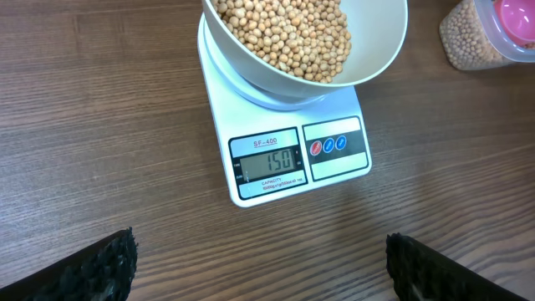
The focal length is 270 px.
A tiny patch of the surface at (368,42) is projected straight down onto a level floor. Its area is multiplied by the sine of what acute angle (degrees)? 11°
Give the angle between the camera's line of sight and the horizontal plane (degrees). 70°
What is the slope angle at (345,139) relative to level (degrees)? 8°
